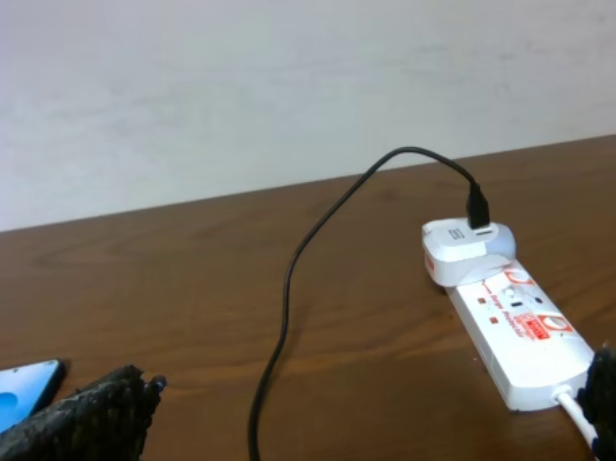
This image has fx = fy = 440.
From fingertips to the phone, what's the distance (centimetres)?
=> 36.0 cm.
